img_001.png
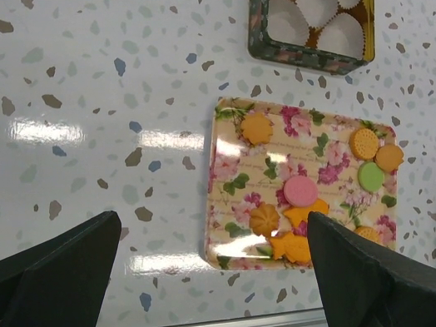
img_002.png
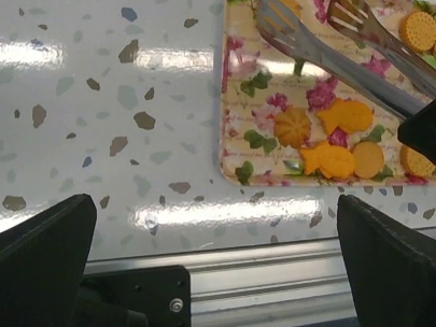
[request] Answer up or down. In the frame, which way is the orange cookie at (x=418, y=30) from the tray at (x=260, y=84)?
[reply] Up.
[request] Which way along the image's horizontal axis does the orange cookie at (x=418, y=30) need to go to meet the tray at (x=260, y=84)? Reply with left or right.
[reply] Left.
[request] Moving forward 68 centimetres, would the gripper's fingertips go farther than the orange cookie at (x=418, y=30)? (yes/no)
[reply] Yes.
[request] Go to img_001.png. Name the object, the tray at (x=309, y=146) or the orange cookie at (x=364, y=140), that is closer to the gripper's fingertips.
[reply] The tray.
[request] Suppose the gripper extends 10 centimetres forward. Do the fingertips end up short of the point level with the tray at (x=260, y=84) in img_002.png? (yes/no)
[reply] Yes.
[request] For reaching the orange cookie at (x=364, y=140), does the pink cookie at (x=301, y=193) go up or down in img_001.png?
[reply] Up.
